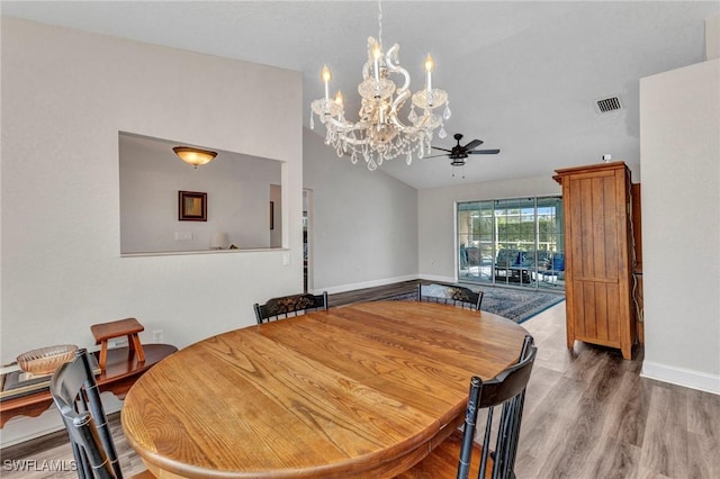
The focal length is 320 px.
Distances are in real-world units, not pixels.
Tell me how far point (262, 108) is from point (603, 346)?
4.17m

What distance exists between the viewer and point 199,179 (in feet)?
14.5

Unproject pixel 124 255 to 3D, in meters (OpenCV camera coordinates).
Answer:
(-1.65, 0.11, 2.26)

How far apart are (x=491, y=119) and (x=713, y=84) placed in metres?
2.44

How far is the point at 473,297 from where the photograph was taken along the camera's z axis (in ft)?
6.68

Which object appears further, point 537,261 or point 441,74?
point 537,261

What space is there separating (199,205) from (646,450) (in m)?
4.90

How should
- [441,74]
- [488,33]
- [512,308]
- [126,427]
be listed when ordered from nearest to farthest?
[126,427] < [488,33] < [441,74] < [512,308]

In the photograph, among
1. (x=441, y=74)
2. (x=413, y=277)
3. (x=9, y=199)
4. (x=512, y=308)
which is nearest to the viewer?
(x=9, y=199)

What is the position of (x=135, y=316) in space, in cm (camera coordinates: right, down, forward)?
(-159, 55, 229)

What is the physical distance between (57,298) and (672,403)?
4.12 metres

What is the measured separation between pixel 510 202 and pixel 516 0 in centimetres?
528

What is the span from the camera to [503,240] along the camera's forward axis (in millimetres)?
7281

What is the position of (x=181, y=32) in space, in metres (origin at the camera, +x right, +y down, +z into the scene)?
(-1.29, -1.50, 2.34)

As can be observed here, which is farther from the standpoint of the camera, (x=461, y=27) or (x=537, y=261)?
(x=537, y=261)

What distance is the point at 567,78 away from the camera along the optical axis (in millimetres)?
3609

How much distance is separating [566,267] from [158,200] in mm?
4890

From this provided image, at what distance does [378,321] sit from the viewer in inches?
67.1

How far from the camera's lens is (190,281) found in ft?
8.41

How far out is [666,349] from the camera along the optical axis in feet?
8.50

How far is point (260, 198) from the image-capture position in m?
4.95

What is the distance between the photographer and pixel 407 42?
289 cm

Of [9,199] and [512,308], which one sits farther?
[512,308]
